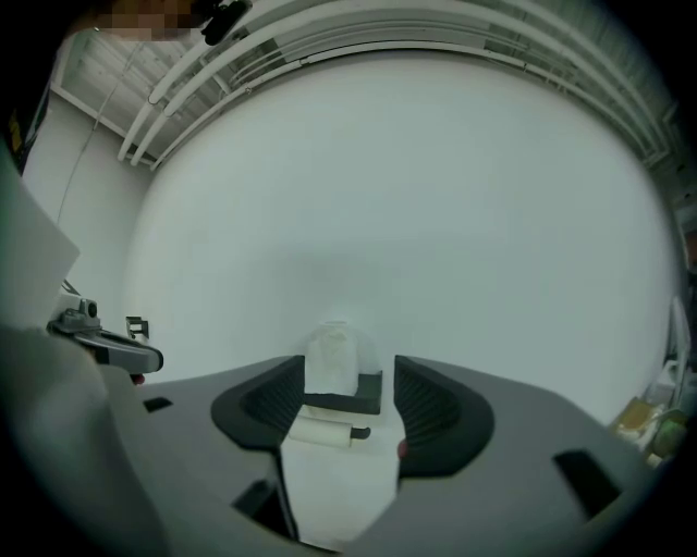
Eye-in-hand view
Of the surface at <242, 208> and the surface at <389, 360>, which is a longer way from the camera? the surface at <242, 208>
What distance separates the upright roll seen at <331, 360> from the camera? 250 mm
Give me the range from the camera to the surface at <403, 174>. 318 mm
What's the distance between the upright roll seen at <331, 360> and the surface at <389, 360>? 104 mm
Give the depth of the surface at <391, 359> relative to the camera. 271 mm
Tell me how far into the scene the surface at <315, 383> sits, measured from the camera. 230 mm
